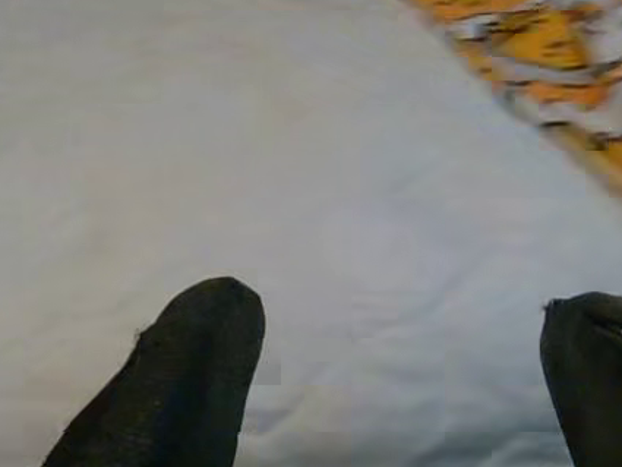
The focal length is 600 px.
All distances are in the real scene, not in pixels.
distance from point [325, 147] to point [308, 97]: 3.7 inches
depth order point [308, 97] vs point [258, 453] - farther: Point [308, 97]
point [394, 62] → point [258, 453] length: 18.0 inches
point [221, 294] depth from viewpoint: 3.8 inches
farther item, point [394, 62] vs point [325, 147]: Point [394, 62]
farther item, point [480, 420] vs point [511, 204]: Point [511, 204]
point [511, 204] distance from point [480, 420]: 6.9 inches
